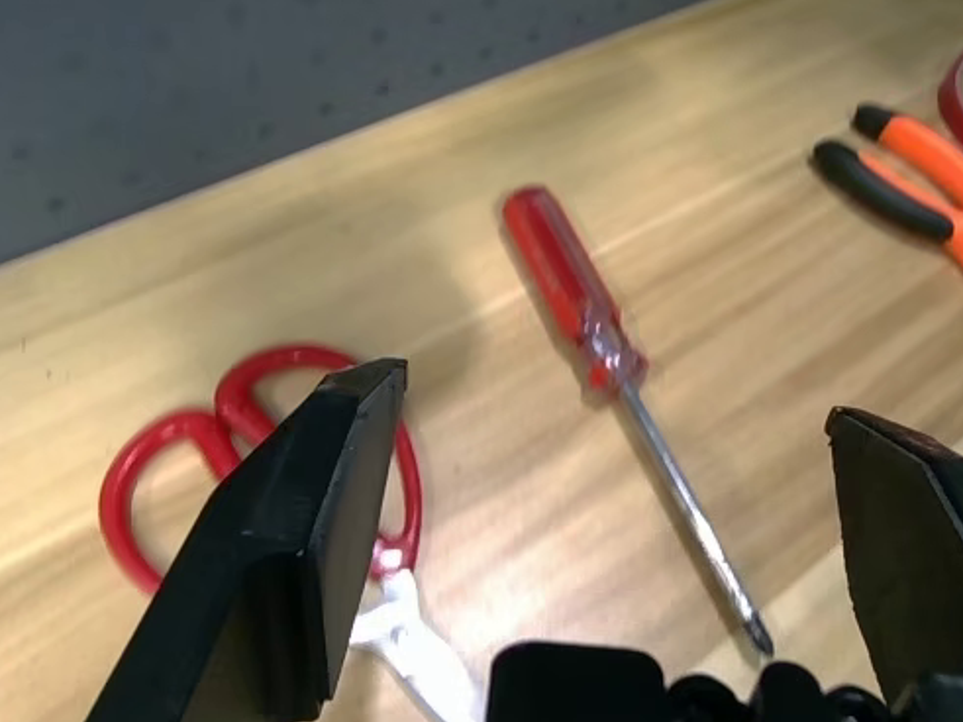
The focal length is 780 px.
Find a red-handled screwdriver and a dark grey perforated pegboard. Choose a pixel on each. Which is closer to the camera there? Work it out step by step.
Red-handled screwdriver: pixel (583, 309), depth ~ 27.1 cm
Dark grey perforated pegboard: pixel (148, 50), depth ~ 21.9 cm
Comparison: 21.9 < 27.1
Closer to the camera: dark grey perforated pegboard
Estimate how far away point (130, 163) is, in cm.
23.9
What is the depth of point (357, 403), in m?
0.101
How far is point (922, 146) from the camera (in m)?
0.329
